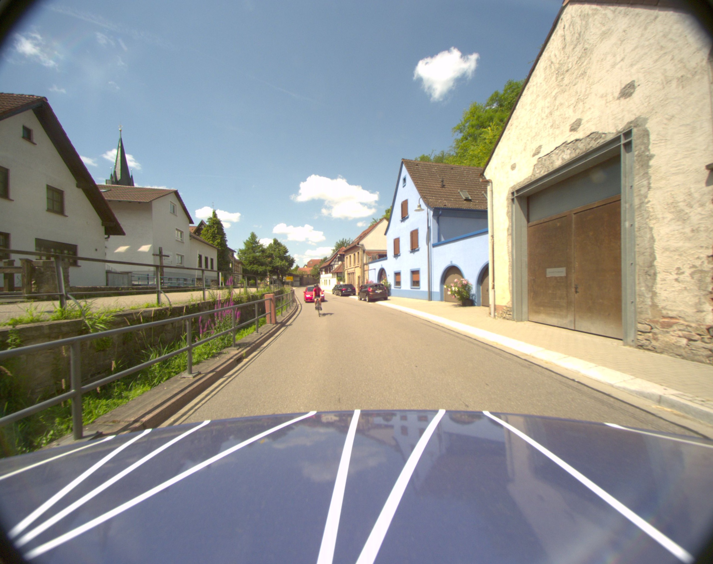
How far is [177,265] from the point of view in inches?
1060

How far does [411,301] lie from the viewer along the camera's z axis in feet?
62.1

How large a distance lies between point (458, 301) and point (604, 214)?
784 centimetres

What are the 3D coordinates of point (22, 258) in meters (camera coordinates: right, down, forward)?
(-14.77, -1.17, 11.04)

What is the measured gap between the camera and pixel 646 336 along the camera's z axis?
455cm

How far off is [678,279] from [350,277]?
3827 cm

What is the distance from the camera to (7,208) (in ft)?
34.4

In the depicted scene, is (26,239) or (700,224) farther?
(26,239)

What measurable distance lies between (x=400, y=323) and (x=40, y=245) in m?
17.2

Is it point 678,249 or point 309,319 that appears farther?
point 309,319

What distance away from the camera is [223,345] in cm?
584

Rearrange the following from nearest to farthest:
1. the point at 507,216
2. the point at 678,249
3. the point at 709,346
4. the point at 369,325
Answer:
1. the point at 709,346
2. the point at 678,249
3. the point at 507,216
4. the point at 369,325

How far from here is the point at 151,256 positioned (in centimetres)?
2201

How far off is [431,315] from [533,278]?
4428mm

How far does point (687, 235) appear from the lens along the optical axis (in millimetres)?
3974

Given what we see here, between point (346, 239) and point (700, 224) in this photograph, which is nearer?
point (700, 224)

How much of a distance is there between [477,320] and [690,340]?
5585mm

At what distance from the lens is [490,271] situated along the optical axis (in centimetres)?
925

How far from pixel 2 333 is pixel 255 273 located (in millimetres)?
69051

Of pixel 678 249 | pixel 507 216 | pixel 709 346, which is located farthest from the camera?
pixel 507 216

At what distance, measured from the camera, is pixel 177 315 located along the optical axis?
5.84 m

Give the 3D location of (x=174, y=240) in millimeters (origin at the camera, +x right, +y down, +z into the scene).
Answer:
(-19093, -4586, 26058)

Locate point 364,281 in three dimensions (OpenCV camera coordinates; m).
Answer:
(0.90, -0.52, 33.71)
